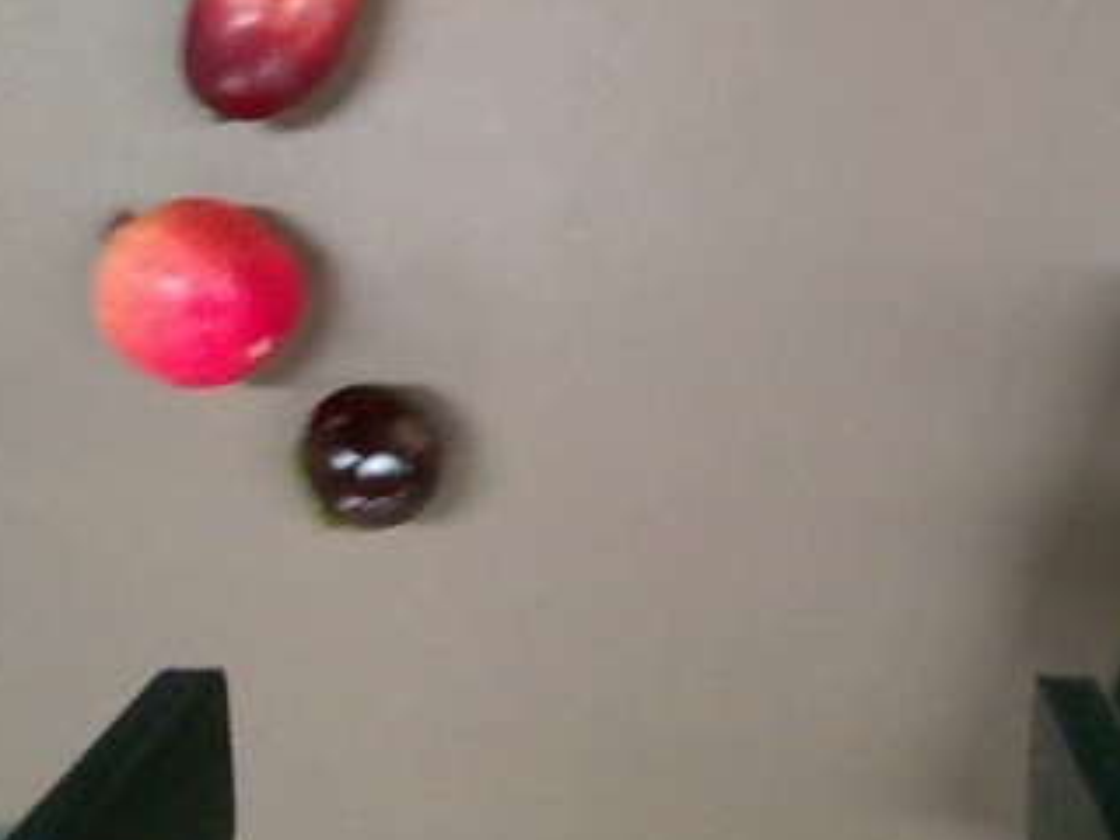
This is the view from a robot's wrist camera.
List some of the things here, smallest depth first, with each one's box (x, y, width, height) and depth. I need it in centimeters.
red apple: [94, 196, 214, 192]; 53.5 cm
dark purple plum: [298, 385, 146, 143]; 54.7 cm

